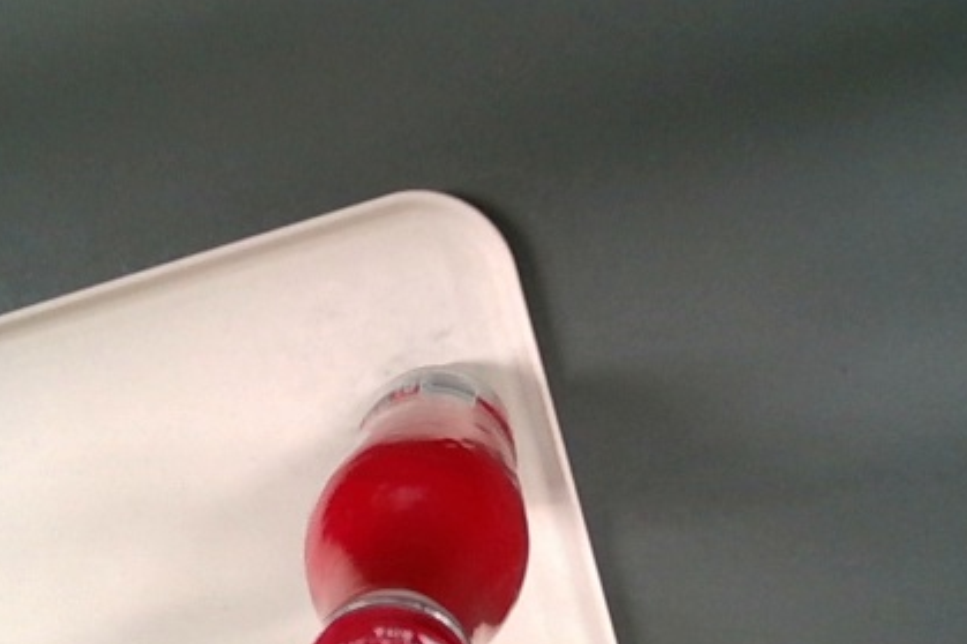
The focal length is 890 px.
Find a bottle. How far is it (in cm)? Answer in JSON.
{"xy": [418, 529], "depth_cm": 16.7}
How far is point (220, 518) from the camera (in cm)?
33.1
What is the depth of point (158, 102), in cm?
31.0
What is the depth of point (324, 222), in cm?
31.0
